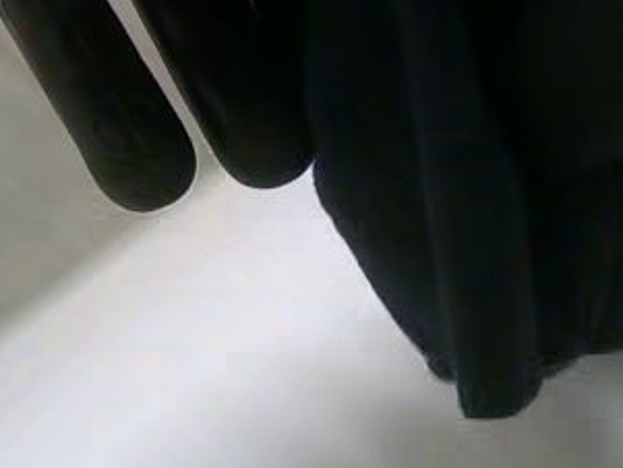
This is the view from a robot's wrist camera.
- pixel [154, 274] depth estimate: 43.1 cm
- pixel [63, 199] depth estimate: 53.1 cm
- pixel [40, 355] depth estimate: 41.9 cm
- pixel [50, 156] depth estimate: 52.5 cm
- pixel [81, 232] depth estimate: 53.8 cm
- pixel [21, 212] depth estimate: 52.1 cm
